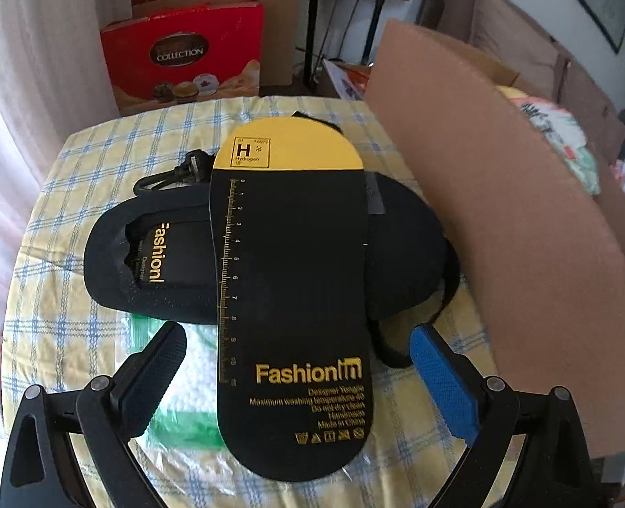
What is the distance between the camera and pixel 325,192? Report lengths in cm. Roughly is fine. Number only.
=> 15
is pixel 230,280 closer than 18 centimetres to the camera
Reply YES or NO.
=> YES
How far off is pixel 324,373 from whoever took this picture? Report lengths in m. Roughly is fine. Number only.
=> 0.12
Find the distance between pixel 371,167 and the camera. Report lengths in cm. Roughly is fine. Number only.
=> 23
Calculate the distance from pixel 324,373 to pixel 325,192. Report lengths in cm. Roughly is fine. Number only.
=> 10
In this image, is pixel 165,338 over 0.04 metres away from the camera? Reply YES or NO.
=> YES
